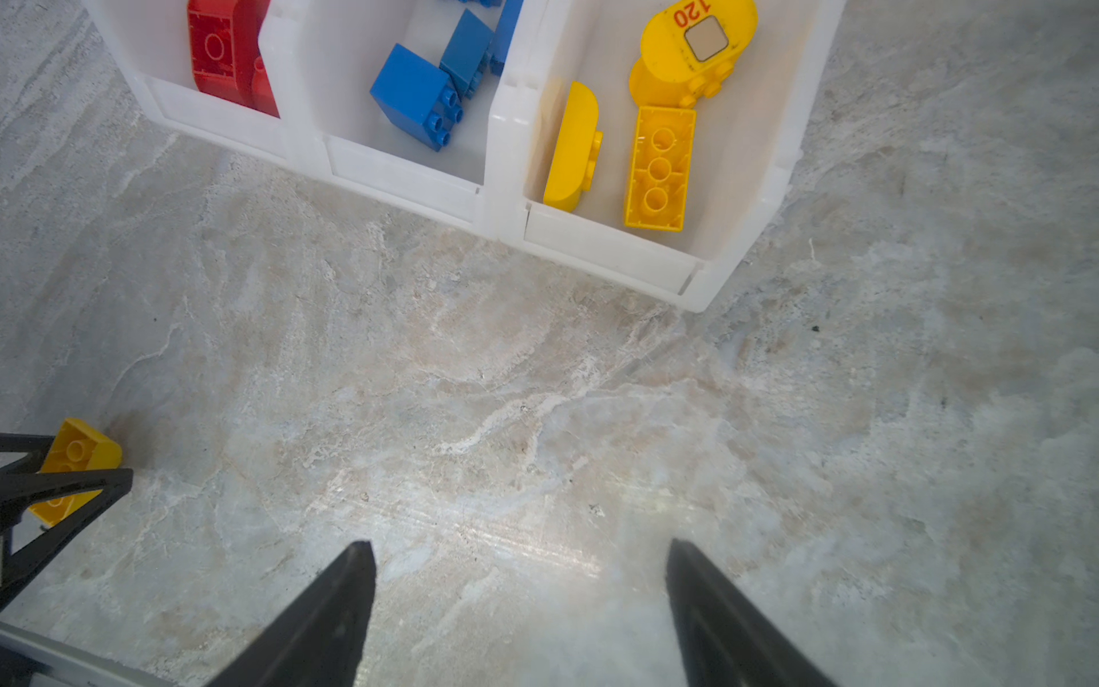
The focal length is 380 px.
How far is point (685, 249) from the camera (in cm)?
23.7
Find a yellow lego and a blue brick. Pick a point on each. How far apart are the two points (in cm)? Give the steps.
Yellow lego: pixel (577, 139), depth ≈ 21.2 cm
Blue brick: pixel (414, 91), depth ≈ 22.3 cm
Difference in the image plane ≈ 9.8 cm
Depth difference = 22.3 - 21.2 = 1.1 cm
Distance = sqrt(difference in the image plane^2 + depth difference^2) = sqrt(9.8^2 + 1.1^2) = 9.9 cm
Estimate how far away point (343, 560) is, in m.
0.086
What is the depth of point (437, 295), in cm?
25.6
